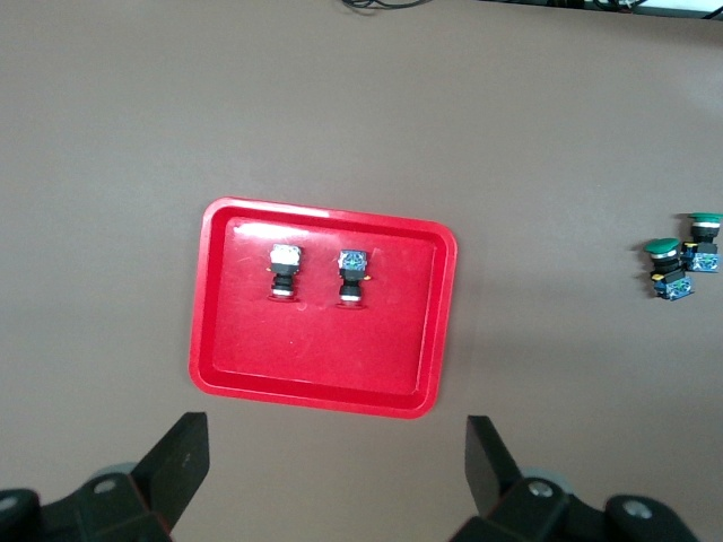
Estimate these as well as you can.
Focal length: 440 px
**Depth reading at the spot at pixel (693, 508) (mm)?**
I'd estimate 627 mm.

**Of the spot at pixel (276, 262) and the spot at pixel (470, 462), which is a longer way from the camera?**
The spot at pixel (276, 262) is further.

**Looking at this photo, what's the depth of the spot at pixel (99, 197) (mm)?**
About 593 mm.

**Guess how far the spot at pixel (373, 480) is from the lens. [mm]**
Close to 624 mm.

**Checking: how far is the spot at pixel (276, 262) from the spot at pixel (99, 197) (mm)?**
264 mm

**Less than 1000 mm from the camera: is that where the spot at pixel (45, 264) is?**
Yes.

**Find the depth of the spot at pixel (445, 226). [mm]**
It's about 596 mm away.

**dist the spot at pixel (373, 480) to the spot at pixel (693, 508) (mm)?**
Estimated: 462 mm.

